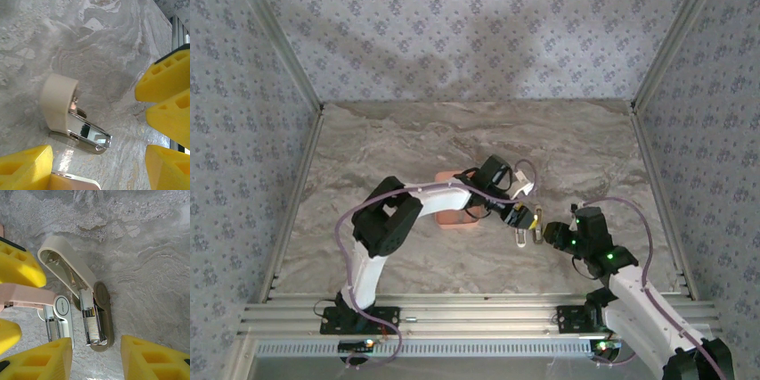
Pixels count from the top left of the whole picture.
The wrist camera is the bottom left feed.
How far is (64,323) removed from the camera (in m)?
0.170

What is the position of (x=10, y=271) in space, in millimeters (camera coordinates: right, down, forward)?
(-77, -12, 139)

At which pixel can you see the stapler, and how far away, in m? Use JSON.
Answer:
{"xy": [61, 313], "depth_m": 0.166}

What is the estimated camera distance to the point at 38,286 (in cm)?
14.8

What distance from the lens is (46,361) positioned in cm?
7.1

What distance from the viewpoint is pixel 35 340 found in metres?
0.206

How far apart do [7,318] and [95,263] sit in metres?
0.179

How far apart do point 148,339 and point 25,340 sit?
0.169 metres

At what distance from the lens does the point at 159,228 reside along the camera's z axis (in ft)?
0.458

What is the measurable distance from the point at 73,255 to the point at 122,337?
7.2 cm

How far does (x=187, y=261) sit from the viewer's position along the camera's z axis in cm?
12.5

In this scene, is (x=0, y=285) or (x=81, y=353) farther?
(x=81, y=353)

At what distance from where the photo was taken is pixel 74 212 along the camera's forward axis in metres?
0.196

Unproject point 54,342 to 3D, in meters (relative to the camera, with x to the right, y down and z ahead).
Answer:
(-0.022, 0.031, 0.083)

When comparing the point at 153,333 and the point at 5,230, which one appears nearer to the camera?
the point at 153,333

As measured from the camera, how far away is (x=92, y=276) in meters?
0.142

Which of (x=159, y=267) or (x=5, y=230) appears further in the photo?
(x=5, y=230)

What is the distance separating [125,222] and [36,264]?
9.8 centimetres
